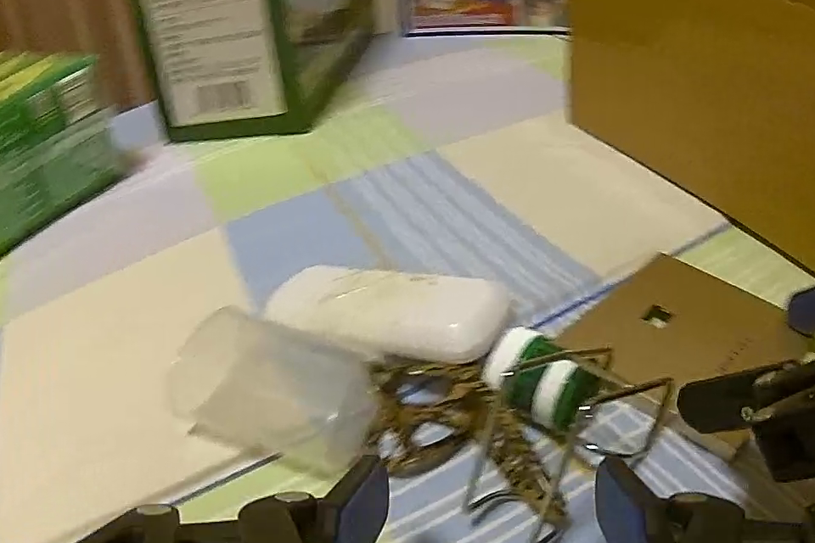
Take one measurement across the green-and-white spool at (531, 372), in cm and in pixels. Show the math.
Real size ≈ 3.7 cm
Endpoints: (494, 345), (578, 407)
Size in the image = √((578 − 494)² + (407 − 345)²) = 104 px
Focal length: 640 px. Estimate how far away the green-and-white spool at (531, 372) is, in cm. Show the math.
Depth = focal length × real size ÷ size in the image = 640 × 3.7 ÷ 104 = 22.8 cm
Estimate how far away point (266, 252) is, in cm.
32.2
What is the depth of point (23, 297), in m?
0.30
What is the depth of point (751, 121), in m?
0.29
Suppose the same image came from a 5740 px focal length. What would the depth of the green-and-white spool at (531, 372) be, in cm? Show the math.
Depth = focal length × real size ÷ size in the image = 5740 × 3.7 ÷ 104 = 204.2 cm
